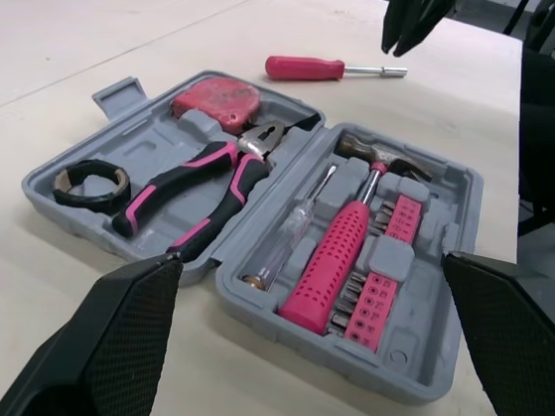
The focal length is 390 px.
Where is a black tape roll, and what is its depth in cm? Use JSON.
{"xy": [108, 203], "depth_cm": 22.1}
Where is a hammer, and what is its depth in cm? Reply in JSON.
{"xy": [307, 307], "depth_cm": 19.0}
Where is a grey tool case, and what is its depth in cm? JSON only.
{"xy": [143, 140], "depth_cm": 27.3}
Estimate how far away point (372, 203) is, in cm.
26.6
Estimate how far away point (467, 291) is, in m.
0.092
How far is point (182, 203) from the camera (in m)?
0.240
